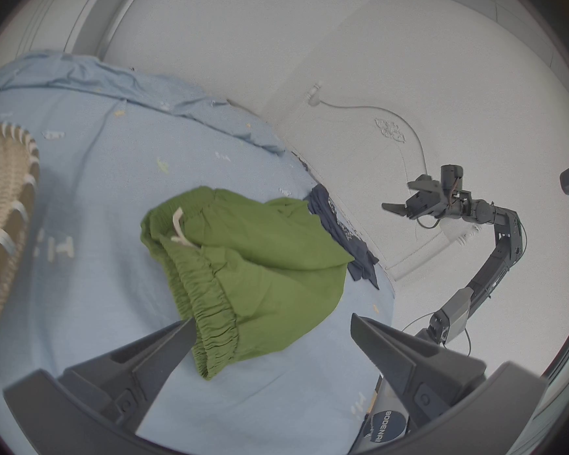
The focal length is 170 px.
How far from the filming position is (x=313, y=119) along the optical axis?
44.70 inches

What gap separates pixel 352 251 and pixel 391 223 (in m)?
0.436

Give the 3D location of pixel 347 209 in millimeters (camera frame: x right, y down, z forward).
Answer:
(377, -110, 990)

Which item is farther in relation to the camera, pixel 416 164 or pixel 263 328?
pixel 416 164

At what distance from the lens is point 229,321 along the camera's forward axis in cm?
11.5

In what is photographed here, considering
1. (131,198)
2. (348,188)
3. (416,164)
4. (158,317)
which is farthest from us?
(348,188)

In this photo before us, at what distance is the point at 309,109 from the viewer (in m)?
1.159

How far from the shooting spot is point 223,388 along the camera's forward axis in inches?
4.52

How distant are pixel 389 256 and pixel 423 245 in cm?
19.0

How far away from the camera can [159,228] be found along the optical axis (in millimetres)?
138

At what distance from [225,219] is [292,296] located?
123 millimetres

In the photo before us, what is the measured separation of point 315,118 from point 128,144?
1.222 m

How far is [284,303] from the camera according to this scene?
0.521ft

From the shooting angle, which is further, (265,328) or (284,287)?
(284,287)

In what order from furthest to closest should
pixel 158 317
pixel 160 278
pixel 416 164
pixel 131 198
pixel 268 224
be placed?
1. pixel 416 164
2. pixel 268 224
3. pixel 131 198
4. pixel 160 278
5. pixel 158 317

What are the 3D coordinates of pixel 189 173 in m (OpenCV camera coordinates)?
(-0.184, -0.107, 0.294)

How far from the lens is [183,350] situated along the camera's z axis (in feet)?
0.216

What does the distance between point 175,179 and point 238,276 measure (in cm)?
23.3

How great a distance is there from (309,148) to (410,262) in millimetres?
967

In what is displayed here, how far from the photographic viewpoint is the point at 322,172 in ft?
3.590

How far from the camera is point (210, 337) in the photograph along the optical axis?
0.341ft

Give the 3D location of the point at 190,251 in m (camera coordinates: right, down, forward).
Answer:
(-0.080, 0.020, 0.131)

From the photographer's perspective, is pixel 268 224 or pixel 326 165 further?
pixel 326 165
